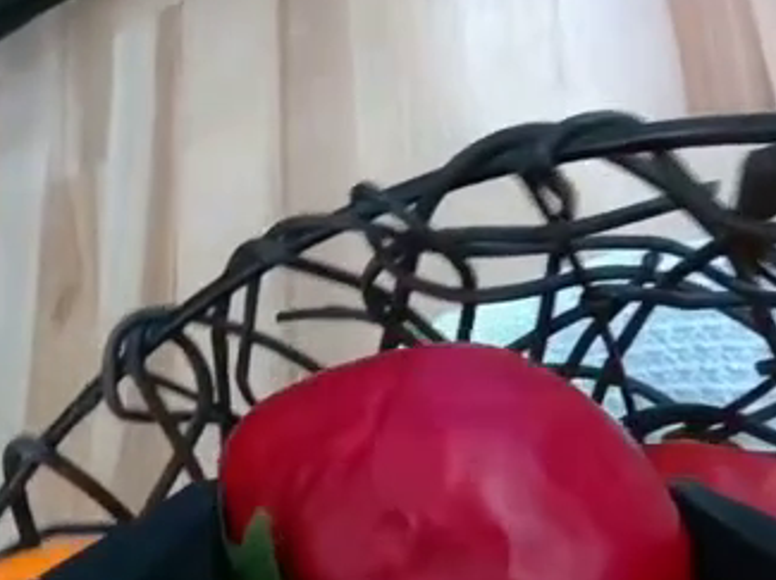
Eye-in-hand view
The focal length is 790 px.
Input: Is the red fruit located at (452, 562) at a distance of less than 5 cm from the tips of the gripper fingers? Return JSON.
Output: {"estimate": true}
